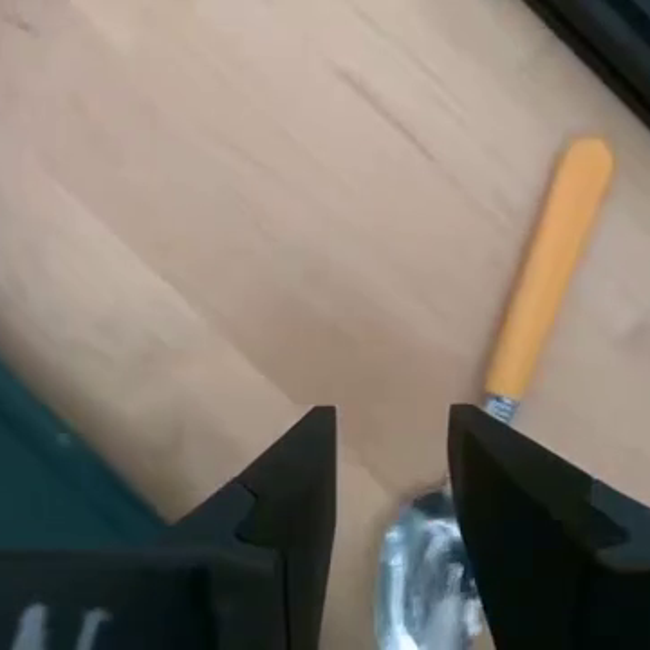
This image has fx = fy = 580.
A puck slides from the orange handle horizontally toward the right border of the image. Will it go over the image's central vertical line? No
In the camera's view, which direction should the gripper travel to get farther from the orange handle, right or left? Left
